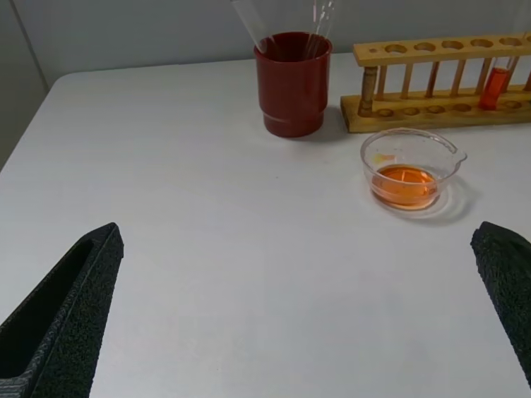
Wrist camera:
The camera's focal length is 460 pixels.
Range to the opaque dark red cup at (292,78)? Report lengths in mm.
462 millimeters

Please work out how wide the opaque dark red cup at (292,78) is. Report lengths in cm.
7.4 centimeters

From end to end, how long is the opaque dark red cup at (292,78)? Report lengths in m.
0.115 meters

